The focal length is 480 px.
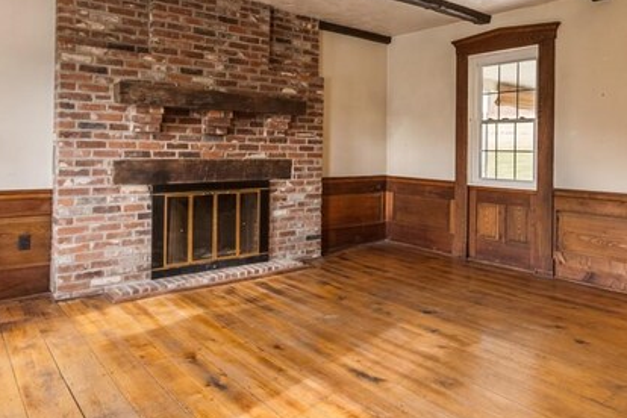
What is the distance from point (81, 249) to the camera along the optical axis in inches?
151

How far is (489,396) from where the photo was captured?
96.4 inches

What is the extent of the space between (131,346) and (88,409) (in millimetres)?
718

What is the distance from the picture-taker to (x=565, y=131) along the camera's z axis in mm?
4610

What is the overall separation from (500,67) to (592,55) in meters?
0.95

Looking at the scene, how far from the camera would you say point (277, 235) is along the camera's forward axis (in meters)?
5.06

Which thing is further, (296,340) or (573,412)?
(296,340)

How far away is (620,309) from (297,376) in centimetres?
274

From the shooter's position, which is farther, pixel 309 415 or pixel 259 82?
pixel 259 82

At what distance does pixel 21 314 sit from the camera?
3.43 metres

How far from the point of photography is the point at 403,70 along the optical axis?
600cm

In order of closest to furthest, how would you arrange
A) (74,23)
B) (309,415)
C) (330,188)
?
1. (309,415)
2. (74,23)
3. (330,188)

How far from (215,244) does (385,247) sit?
89.3 inches

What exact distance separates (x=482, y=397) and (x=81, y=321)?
2.59 m

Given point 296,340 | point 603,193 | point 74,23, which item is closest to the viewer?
point 296,340

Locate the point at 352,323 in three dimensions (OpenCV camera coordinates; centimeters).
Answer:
(26, 79, 340)

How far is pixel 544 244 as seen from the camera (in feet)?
15.6

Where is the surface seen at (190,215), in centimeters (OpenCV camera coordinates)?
(-114, 6, 441)

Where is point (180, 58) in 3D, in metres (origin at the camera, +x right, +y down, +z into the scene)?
(-1.18, -1.33, 4.20)

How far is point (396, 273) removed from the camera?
4771 millimetres

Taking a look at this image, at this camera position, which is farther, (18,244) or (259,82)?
(259,82)

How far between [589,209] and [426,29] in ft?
8.93

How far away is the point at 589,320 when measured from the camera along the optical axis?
3574 millimetres
